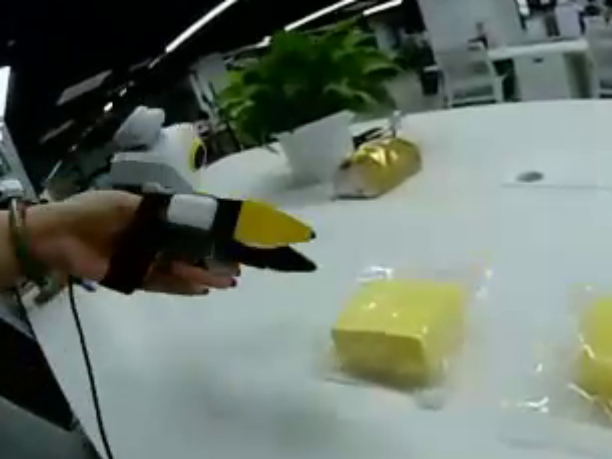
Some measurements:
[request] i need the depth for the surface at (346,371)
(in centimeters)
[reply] Its depth is about 32.7 cm.
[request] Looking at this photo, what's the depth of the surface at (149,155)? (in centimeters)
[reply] About 32.0 cm from the camera.
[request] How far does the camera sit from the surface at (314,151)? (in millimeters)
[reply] Its depth is about 847 mm.
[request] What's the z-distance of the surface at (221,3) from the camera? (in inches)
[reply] I'd estimate 193.0 in.
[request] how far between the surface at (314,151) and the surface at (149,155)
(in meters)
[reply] That's roughly 0.552 m.
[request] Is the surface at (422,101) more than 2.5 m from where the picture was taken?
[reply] yes
